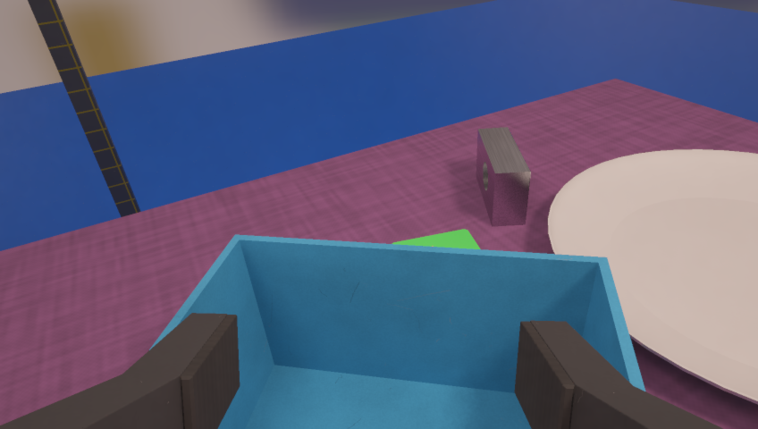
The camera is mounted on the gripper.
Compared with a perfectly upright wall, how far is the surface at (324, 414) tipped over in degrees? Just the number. 90
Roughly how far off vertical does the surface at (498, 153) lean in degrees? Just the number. 90
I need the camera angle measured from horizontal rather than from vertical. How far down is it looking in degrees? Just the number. 33
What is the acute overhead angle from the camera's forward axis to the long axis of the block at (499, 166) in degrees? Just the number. 3
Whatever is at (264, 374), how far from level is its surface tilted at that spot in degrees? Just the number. 89
